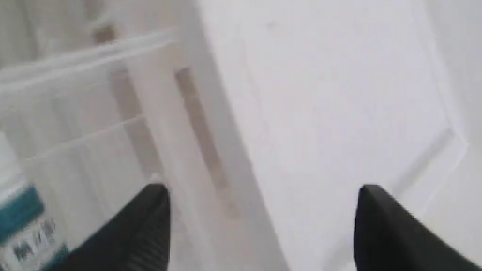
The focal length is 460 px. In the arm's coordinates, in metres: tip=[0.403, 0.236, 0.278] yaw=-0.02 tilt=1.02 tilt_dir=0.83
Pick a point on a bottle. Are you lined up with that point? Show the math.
Bottle: at (8, 236)
Spot straight below the gripper: (60, 229)
Error right in the picture ≈ -0.021 m
Error up in the picture ≈ -0.003 m
Picture right, in the arm's axes = (cos(yaw), sin(yaw)) = (cos(-0.02), sin(-0.02)) = (1.000, -0.020)
Picture up, in the arm's axes = (-sin(yaw), cos(yaw)) = (0.020, 1.000)
Move = error right * picture right + error up * picture up = -0.021 * (1.000, -0.020) + (-0.003) * (0.020, 1.000) = (-0.021, -0.003) m
New position = tip + move = (0.403, 0.236) + (-0.021, -0.003) = (0.382, 0.233) m
Length of the move = sqrt((-0.021)^2 + (-0.003)^2) = 0.021 m
Lined up (within 0.02 m)? 0.021 >= 0.02, so no
